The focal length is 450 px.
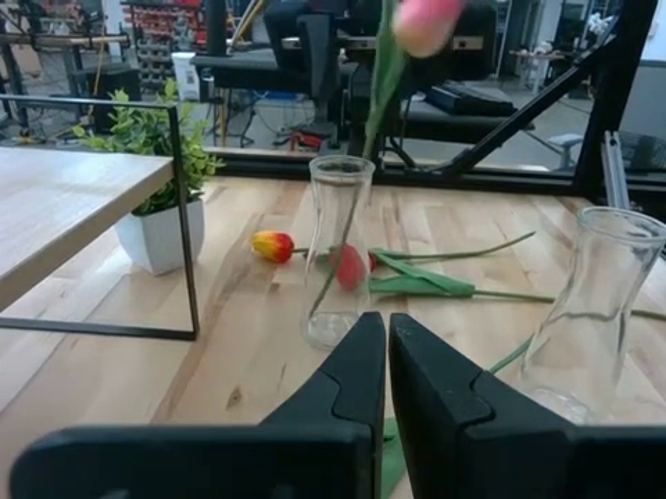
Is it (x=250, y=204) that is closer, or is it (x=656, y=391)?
(x=656, y=391)

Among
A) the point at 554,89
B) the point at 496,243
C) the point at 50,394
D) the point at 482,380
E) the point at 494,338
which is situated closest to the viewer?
the point at 482,380

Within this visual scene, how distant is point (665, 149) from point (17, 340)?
108.63 inches

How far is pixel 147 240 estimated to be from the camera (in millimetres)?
425

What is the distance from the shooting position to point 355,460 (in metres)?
0.035

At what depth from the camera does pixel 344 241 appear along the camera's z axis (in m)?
0.318

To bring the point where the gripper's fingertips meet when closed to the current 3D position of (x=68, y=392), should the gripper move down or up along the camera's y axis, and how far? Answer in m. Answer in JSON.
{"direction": "down", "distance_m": 0.077}

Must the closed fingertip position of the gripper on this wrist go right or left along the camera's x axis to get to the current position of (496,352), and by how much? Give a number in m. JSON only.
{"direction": "right", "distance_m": 0.119}

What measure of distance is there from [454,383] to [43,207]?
0.721ft

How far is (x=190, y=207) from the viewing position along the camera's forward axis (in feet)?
1.458

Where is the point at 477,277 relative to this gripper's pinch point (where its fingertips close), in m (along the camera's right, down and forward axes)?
(0.140, 0.010, 0.360)

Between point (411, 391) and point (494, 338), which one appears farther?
point (494, 338)

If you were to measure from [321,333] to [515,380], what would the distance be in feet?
0.500

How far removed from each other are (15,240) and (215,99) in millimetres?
1015

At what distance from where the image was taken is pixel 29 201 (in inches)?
8.71

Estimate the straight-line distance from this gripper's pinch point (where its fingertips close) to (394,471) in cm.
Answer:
18.4

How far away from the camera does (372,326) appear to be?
0.096 meters

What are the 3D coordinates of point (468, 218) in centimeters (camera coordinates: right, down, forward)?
(18.7, -4.3, 61.4)

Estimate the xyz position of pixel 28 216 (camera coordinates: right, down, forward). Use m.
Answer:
(-0.138, -0.015, 0.207)

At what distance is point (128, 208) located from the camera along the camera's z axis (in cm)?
24.1

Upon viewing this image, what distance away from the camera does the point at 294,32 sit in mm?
377

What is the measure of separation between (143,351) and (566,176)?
27.28 inches

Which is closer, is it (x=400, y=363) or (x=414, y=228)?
(x=400, y=363)

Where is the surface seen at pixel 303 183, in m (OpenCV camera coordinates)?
(-0.046, -0.104, 0.712)

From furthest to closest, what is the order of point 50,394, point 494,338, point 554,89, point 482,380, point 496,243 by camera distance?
point 554,89
point 496,243
point 494,338
point 50,394
point 482,380

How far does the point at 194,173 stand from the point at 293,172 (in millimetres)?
313

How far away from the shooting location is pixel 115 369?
327 millimetres
